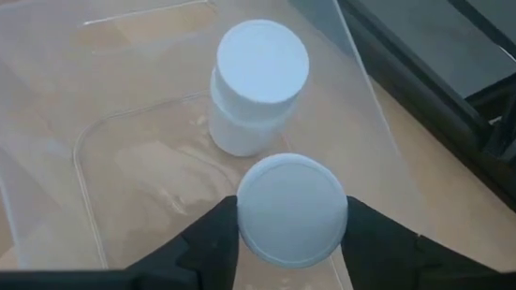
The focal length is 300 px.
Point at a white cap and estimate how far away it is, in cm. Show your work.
Location: (292, 202)
Endpoints: (292, 153), (292, 267)
Size in the image = 267 - 153 = 114 px
Actual size ≈ 3.7 cm
Depth = focal length × actual size / size in the image = 300 × 3.7 / 114 = 9.7 cm
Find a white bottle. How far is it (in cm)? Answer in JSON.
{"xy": [259, 75], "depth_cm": 11.0}
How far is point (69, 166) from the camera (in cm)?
16.5
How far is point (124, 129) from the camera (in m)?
0.173
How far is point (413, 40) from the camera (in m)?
0.228
